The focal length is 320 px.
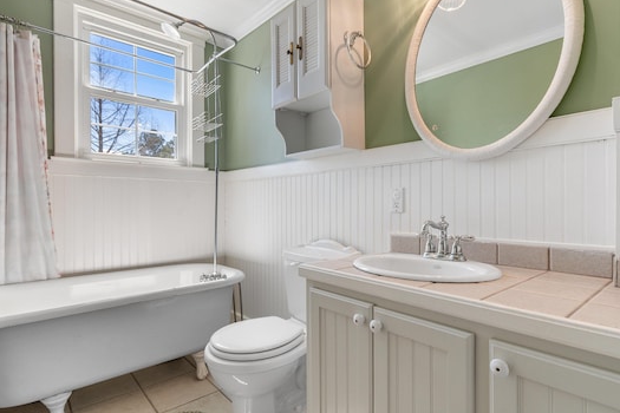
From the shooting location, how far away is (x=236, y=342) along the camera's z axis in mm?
1443

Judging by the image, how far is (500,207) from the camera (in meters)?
1.24

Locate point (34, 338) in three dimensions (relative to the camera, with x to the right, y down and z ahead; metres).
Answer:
(-1.25, 0.60, 1.51)

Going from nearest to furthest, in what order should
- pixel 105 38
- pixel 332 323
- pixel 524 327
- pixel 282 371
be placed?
pixel 524 327 < pixel 332 323 < pixel 282 371 < pixel 105 38

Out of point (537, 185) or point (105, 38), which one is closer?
point (537, 185)

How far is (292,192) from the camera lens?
2.22 metres

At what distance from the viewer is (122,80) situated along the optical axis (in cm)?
257

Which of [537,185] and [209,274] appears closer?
[537,185]

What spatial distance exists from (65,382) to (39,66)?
1.89 m

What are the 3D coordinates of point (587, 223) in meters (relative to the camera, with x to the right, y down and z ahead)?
(0.92, 0.06, 1.04)

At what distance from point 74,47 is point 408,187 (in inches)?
98.8

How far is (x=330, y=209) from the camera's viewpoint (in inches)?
76.3

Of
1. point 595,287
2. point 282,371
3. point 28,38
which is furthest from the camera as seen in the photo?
point 28,38

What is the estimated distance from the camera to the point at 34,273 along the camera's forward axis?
2070 mm

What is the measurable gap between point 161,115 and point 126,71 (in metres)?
0.39

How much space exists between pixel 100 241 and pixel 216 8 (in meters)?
1.94

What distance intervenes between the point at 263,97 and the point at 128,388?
213 cm

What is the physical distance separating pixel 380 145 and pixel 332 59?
50 cm

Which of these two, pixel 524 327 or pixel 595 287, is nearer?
pixel 524 327

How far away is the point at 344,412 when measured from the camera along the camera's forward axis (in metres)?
1.10

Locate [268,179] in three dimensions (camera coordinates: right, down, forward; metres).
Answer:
(-0.31, -0.20, 2.45)

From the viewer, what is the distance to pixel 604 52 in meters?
1.01

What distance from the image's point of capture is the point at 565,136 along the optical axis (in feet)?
3.53
